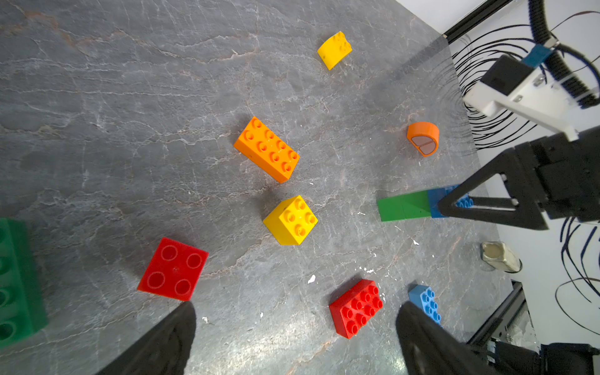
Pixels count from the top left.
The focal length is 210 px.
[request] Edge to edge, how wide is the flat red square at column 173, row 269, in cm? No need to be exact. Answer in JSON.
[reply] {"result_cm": 3}
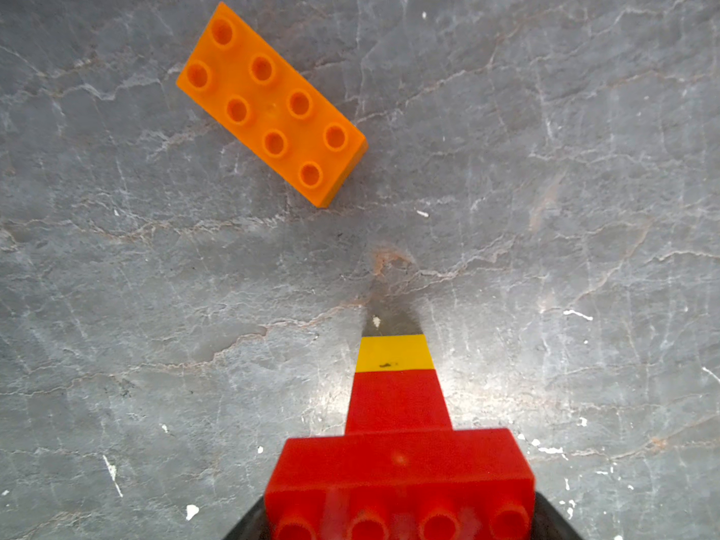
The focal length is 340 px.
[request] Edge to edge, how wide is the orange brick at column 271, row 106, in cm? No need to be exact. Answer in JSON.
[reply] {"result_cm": 3}
